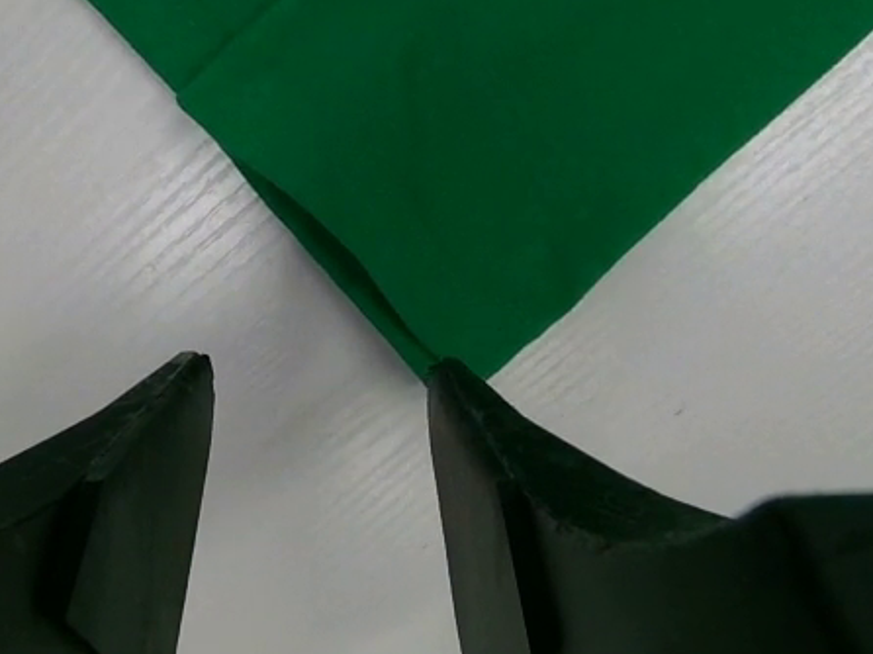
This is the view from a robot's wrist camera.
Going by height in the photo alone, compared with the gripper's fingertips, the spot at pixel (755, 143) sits higher.
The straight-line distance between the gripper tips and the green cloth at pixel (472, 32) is 88 millimeters.
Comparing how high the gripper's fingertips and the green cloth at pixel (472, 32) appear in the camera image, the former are lower.
